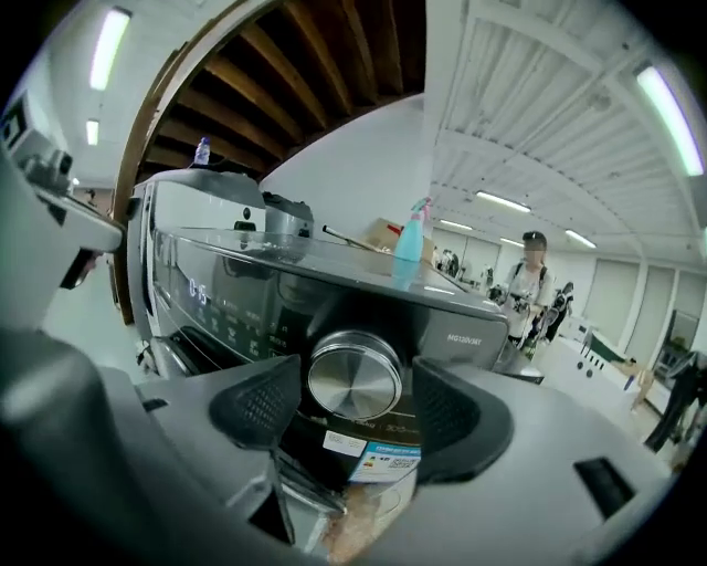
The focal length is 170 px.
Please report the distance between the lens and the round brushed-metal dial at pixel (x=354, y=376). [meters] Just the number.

0.094

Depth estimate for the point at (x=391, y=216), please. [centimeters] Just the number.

158.7

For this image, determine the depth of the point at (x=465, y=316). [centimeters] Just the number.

9.6

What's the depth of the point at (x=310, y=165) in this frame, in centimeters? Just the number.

149.0

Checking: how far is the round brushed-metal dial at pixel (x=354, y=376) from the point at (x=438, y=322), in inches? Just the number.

2.5

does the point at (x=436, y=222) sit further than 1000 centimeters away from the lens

no

